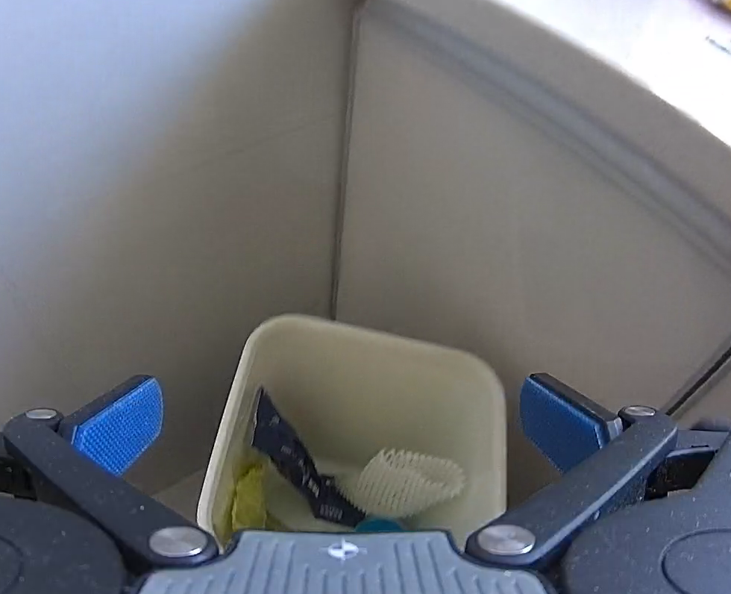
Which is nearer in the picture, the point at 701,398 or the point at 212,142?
the point at 701,398

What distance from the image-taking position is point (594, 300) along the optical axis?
346 mm

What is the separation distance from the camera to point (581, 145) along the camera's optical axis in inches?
11.46

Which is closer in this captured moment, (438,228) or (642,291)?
(642,291)

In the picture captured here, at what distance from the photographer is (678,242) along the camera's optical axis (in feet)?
0.87

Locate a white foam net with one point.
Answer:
(413, 477)

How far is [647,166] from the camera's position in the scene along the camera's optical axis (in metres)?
0.26

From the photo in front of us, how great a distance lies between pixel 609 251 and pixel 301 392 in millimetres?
292

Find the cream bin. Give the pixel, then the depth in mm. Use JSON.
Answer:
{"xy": [361, 361], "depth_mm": 458}

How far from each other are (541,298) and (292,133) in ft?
0.84

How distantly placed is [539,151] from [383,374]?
9.07 inches

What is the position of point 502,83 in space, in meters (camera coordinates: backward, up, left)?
(-0.312, 0.131, -0.086)

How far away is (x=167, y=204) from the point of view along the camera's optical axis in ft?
1.42

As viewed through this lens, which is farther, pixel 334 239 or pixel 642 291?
pixel 334 239

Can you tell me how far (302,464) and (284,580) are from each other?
437 millimetres

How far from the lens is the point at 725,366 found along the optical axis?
271mm

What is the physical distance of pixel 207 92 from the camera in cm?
38.3

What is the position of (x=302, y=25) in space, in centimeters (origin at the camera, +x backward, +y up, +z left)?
(-39.4, 21.5, 5.0)

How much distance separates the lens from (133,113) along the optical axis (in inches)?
13.92

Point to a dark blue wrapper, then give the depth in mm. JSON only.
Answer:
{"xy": [293, 461], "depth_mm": 466}
